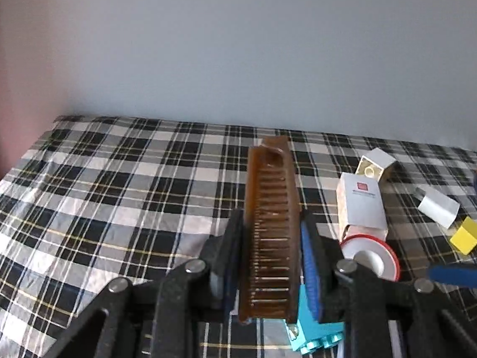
Does the checkered cloth at x=110, y=202 have to move farther from or closer to the camera to get to the brown comb at x=272, y=227? Return JSON.
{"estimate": "closer"}

Which way, left or right, should the checkered cloth at x=110, y=202 be dragged across the image to reach the brown comb at x=272, y=227? Return JSON.
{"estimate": "right"}

Is the brown comb at x=272, y=227 wider than 4.6 cm across? Return JSON.
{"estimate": false}

